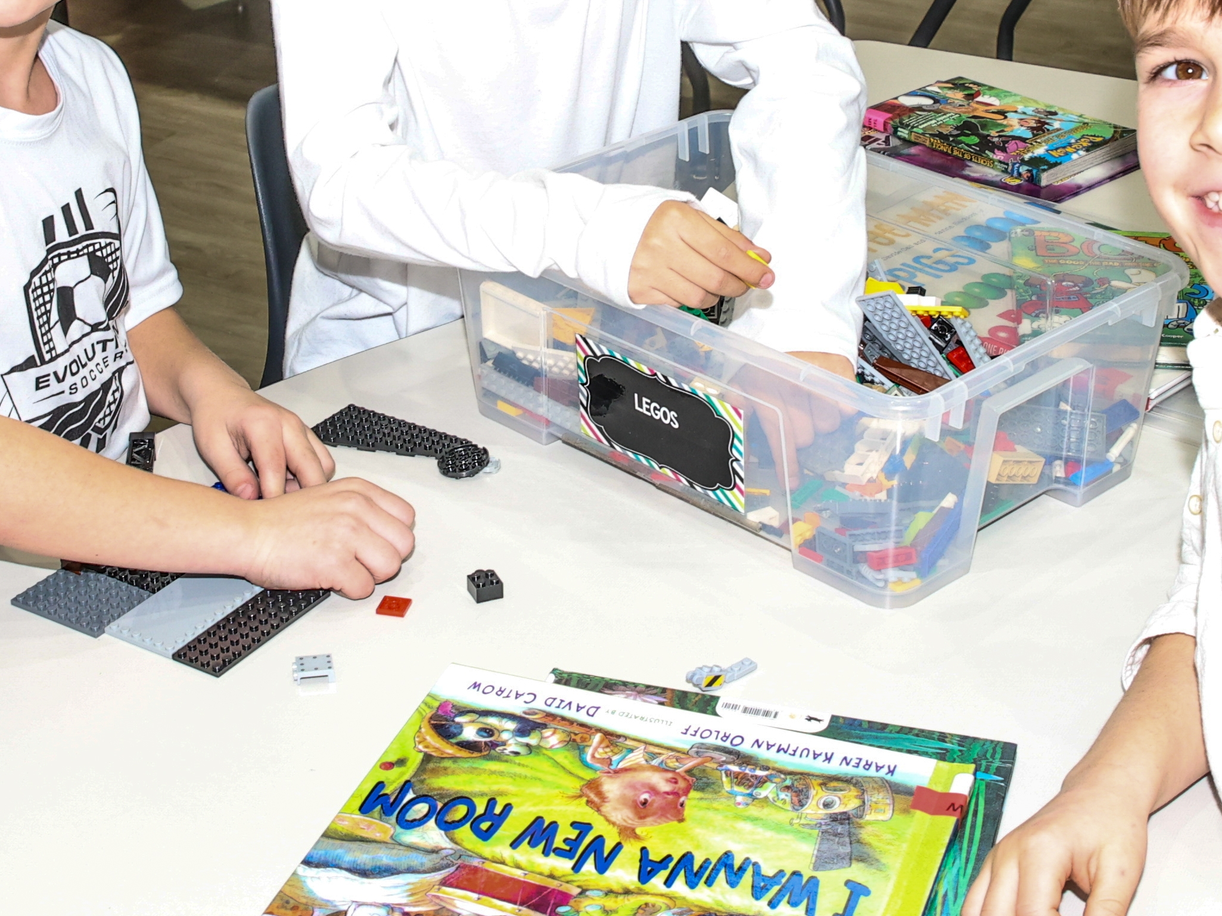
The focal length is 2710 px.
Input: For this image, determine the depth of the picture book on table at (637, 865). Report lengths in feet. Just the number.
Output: 4.0
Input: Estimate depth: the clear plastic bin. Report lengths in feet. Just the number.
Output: 4.6
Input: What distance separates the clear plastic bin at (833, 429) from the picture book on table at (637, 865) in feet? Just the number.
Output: 0.9
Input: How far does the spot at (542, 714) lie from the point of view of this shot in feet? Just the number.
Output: 4.3
